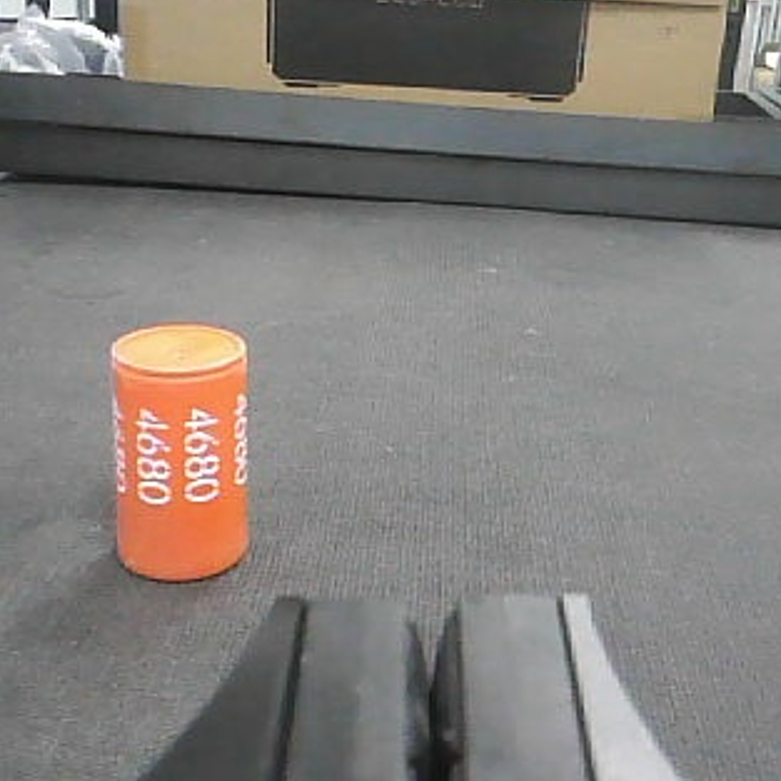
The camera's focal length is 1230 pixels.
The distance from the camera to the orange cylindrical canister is 393 mm.
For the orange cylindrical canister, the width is 42 mm.
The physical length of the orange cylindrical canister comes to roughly 86 mm.
